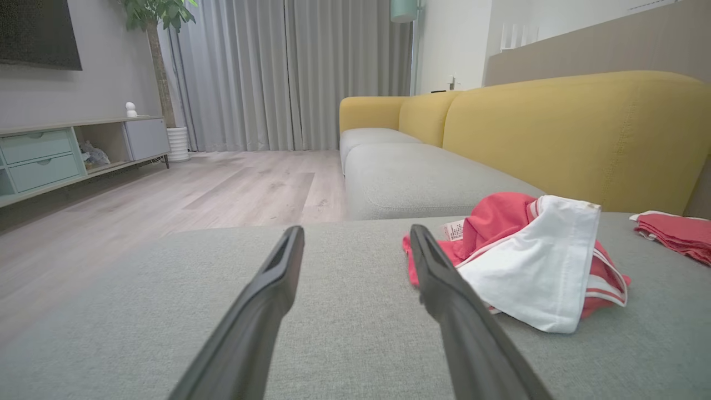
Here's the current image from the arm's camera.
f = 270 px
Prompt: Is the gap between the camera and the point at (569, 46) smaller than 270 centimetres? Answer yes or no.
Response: yes

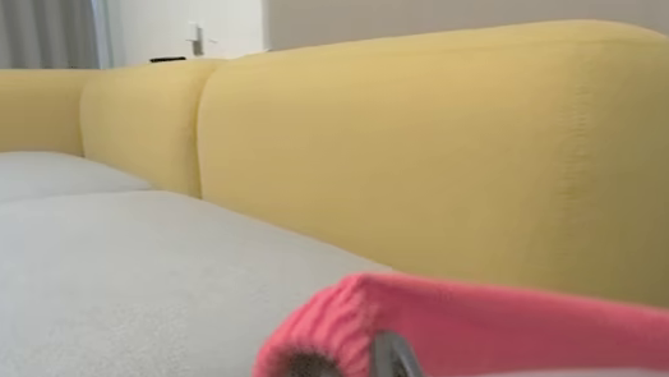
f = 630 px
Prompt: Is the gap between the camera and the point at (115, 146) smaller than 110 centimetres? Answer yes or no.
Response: no

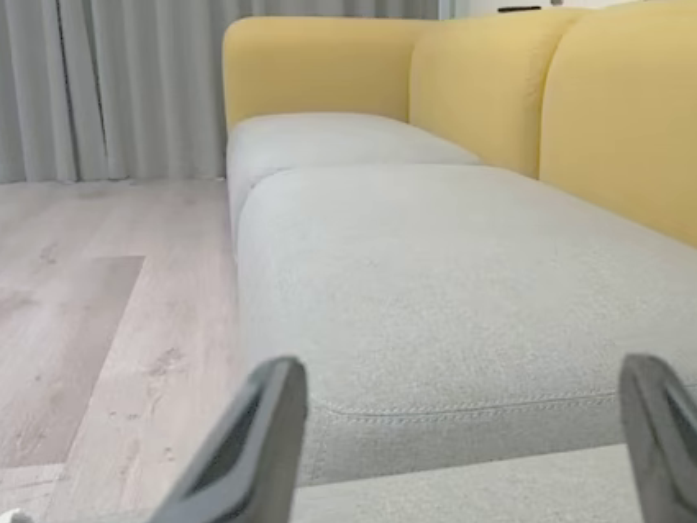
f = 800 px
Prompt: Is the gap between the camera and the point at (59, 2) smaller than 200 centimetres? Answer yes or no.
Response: no

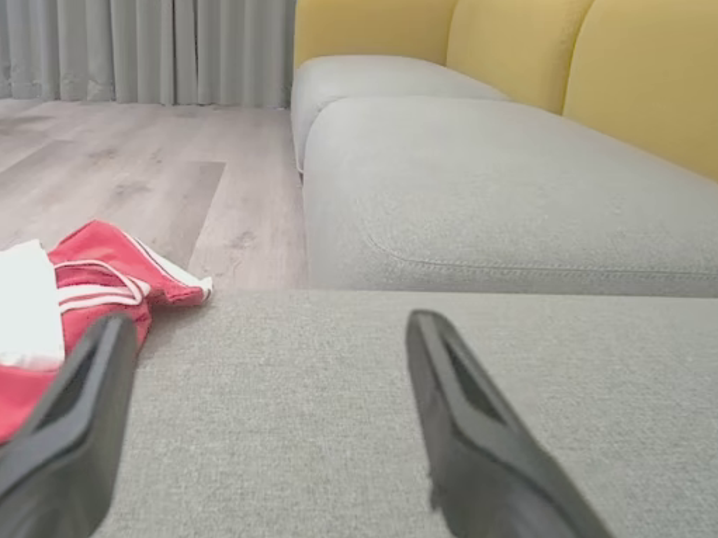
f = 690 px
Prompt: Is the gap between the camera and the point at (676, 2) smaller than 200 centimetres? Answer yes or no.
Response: yes

